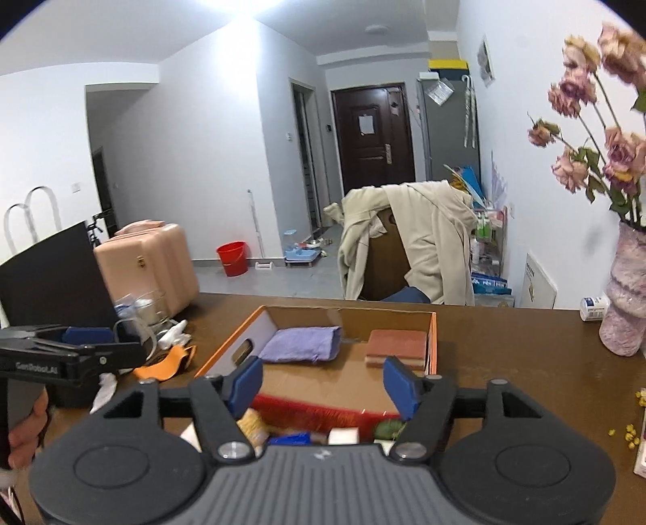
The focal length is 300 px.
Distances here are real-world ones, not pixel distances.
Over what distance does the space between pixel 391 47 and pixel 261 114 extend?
2.502m

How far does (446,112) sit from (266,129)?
173.7 cm

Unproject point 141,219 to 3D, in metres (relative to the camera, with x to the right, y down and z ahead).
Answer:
(-2.532, -0.987, 3.494)

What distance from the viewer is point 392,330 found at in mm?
517

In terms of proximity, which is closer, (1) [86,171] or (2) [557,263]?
(2) [557,263]

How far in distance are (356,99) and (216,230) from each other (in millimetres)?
2986

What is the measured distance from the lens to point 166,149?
9.463 feet

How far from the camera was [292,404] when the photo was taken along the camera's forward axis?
0.351 metres

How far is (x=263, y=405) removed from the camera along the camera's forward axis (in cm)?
36.9

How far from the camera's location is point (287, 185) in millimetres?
3079

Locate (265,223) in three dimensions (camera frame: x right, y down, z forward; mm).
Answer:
(-610, -691, 2961)

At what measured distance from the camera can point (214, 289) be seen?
283.3 centimetres

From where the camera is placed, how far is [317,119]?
3.757 metres

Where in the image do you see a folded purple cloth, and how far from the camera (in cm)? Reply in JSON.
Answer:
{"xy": [301, 343], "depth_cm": 51.1}

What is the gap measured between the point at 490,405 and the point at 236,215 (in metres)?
3.205

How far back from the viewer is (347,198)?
1.164 meters

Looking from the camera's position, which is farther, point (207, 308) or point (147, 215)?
point (147, 215)

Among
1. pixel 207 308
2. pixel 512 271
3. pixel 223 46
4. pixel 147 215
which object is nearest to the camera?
pixel 207 308
